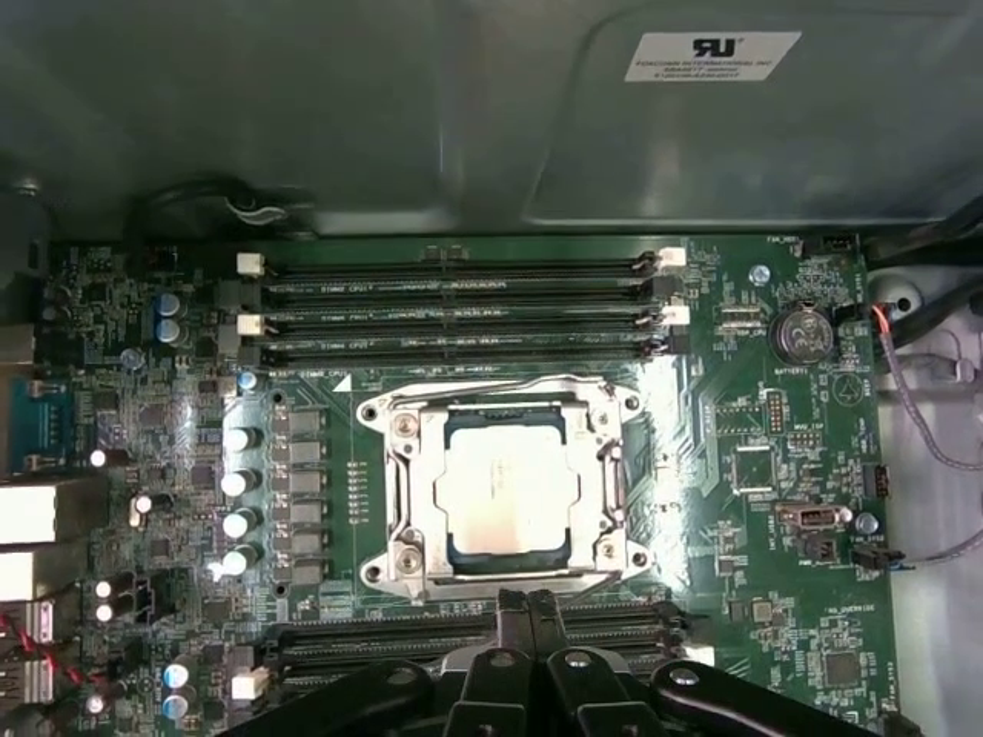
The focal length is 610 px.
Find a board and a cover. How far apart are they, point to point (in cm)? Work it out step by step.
Board: pixel (738, 616), depth ≈ 21.8 cm
Cover: pixel (610, 508), depth ≈ 21.3 cm
Gap in the image plane ≈ 6.2 cm
Depth gap = 21.8 - 21.3 = 0.5 cm
Straight-line distance = √(gap in the image plane² + depth gap²) = √(6.2² + 0.5²) = 6.2 cm
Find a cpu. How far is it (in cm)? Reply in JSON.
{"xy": [507, 489], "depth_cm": 20.8}
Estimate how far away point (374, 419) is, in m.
0.214
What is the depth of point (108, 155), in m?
0.152
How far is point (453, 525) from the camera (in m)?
0.207
